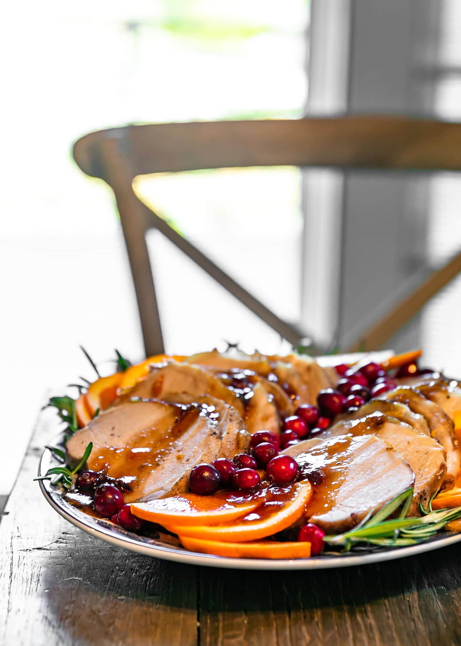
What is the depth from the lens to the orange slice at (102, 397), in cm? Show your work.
Opposite edges: (86, 402), (124, 375)
True span across the line of sight ≈ 3.0 cm
Span in pixels = √((124 − 86)² + (402 − 375)²) = 47 px
Focal length ≈ 1680 px
Depth = focal length × true span ÷ span in pixels = 1680 × 3.0 ÷ 47 = 107.2 cm
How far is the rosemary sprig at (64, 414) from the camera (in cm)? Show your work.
Opposite edges: (51, 397), (75, 431)
True span across the line of sight ≈ 2.7 cm
Span in pixels = √((75 − 51)² + (431 − 397)²) = 42 px
Depth = focal length × true span ÷ span in pixels = 1680 × 2.7 ÷ 42 = 108.0 cm
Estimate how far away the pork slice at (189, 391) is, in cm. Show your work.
Opposite edges: (122, 395), (244, 409)
True span across the line of sight ≈ 7.7 cm
Span in pixels = √((244 − 122)² + (409 − 395)²) = 123 px
Depth = focal length × true span ÷ span in pixels = 1680 × 7.7 ÷ 123 = 105.2 cm
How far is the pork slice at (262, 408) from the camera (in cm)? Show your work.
Opposite edges: (260, 382), (260, 430)
True span across the line of sight ≈ 2.9 cm
Span in pixels = 430 − 382 = 48 px
Depth = focal length × true span ÷ span in pixels = 1680 × 2.9 ÷ 48 = 101.5 cm
